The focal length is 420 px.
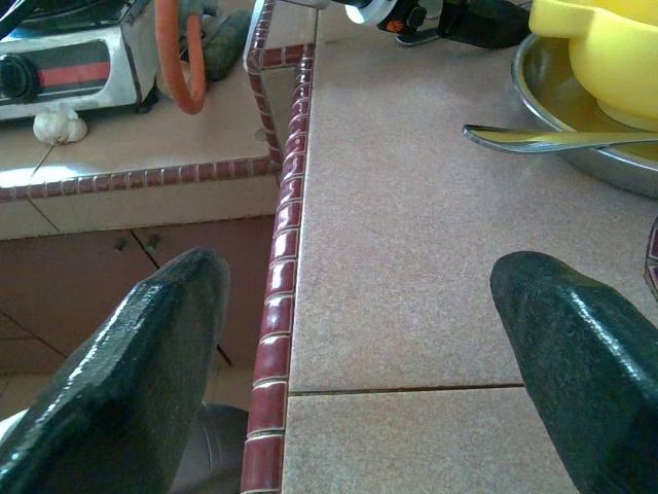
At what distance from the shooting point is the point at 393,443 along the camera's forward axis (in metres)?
0.140

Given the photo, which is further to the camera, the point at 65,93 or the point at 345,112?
the point at 65,93

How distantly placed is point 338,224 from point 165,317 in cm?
14.6

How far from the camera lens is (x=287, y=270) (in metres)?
0.196

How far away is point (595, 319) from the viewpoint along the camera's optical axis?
0.214 feet

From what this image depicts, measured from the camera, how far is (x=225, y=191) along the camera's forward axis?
450 millimetres

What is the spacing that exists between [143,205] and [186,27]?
0.245 m

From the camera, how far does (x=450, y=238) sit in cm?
19.2

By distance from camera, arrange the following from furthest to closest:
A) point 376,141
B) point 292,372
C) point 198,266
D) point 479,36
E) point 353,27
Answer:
point 353,27 → point 479,36 → point 376,141 → point 292,372 → point 198,266

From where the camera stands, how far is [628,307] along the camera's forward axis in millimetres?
66

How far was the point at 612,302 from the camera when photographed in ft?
0.221

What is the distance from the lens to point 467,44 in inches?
11.85

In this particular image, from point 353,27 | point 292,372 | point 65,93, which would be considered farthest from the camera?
point 65,93

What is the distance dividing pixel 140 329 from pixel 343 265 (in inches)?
5.23

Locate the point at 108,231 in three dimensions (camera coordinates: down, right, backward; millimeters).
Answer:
(-14, -278, -521)

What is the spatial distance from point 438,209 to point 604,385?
14.8 cm

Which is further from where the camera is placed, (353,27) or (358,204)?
(353,27)

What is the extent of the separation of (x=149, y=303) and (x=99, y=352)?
0.011 m

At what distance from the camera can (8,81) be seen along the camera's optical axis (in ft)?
1.611

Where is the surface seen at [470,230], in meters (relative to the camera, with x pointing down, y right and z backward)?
(-0.006, 0.066, -0.193)

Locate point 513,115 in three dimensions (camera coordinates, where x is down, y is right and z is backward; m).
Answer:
(-0.074, 0.108, -0.241)

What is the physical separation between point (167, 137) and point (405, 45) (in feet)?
0.996

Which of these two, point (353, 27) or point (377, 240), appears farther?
point (353, 27)
